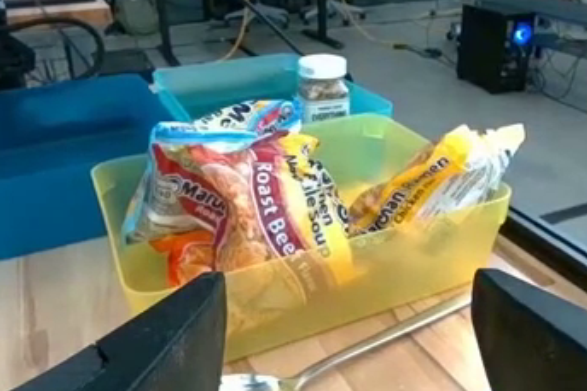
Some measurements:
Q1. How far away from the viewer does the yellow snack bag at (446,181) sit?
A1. 331 millimetres

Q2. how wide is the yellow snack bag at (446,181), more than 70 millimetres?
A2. No

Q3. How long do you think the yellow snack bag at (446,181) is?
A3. 111 millimetres

